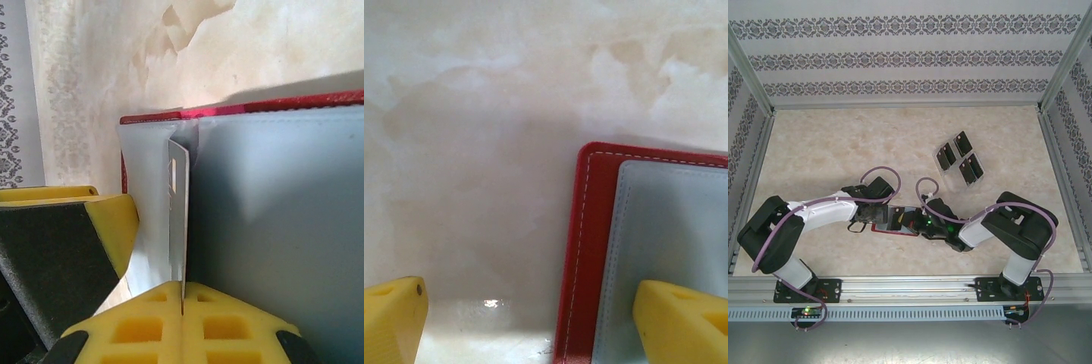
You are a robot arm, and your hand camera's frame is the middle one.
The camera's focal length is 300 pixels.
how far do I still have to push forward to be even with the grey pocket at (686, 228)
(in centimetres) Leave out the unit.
0.8
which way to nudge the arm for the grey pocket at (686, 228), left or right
right
